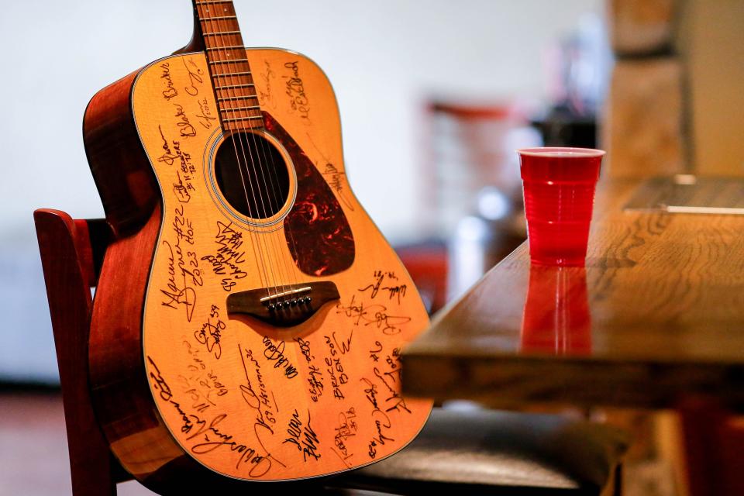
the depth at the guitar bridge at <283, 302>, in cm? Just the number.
148.2
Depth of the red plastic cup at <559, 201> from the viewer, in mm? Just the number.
1310
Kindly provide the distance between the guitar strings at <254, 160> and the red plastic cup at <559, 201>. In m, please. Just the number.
0.423
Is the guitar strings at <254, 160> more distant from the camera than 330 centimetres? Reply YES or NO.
NO
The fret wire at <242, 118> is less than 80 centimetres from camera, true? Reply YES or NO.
NO
